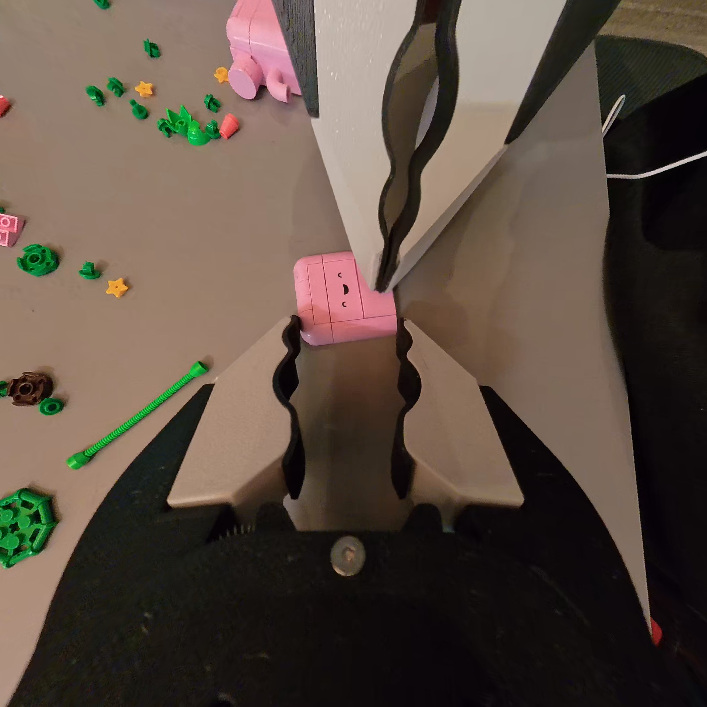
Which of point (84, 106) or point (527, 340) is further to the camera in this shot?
point (84, 106)

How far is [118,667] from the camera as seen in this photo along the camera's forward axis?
3.9 centimetres

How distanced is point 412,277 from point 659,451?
143mm

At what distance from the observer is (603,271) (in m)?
0.17

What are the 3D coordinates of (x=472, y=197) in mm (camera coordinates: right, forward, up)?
(69, 172, 91)

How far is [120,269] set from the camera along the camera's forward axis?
0.510ft

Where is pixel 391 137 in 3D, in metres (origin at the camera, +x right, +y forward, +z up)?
(0.023, 0.179, 0.130)

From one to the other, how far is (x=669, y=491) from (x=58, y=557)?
10.69 inches

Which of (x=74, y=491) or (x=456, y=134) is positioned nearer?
(x=456, y=134)

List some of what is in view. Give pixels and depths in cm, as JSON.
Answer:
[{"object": "red cone", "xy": [229, 126], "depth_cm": 17.0}, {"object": "dark chair", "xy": [658, 229], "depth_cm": 15.7}, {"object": "green web wheel", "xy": [23, 528], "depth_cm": 12.4}, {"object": "grey table", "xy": [199, 214], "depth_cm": 16.4}, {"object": "bigger pink build", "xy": [260, 53], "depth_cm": 16.6}, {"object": "green ribbed rod", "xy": [137, 417], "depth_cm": 13.7}]

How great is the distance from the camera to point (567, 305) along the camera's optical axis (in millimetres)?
160

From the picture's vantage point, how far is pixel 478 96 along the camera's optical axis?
0.264 feet

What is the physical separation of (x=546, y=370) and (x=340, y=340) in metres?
0.11

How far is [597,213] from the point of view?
0.568 feet

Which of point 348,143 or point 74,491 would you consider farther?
point 74,491

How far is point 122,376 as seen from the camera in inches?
5.67

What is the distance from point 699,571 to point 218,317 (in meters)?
0.25

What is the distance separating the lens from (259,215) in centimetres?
16.5
